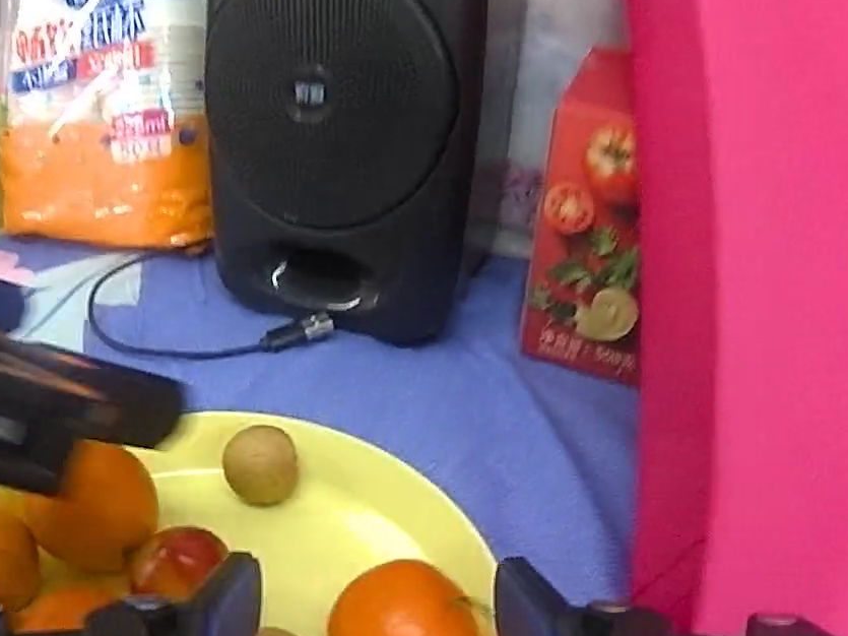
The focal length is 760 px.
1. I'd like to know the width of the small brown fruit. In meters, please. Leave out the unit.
0.026
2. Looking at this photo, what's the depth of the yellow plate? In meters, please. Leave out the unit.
0.249
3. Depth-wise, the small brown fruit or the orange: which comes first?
orange
